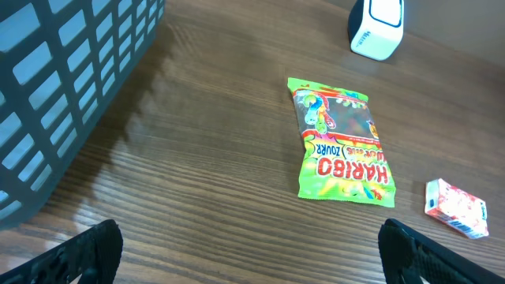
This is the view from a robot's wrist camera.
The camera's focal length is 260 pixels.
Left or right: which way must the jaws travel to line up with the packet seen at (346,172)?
Right

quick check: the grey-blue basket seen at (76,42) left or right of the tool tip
Left

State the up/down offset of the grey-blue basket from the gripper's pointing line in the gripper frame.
5.7 cm up

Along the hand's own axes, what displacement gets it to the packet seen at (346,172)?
11.5 cm right / 10.1 cm down / 19.8 cm forward

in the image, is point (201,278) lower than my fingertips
Yes

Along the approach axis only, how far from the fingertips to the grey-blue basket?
~11.3 cm

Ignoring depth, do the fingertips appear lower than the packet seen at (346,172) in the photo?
Yes

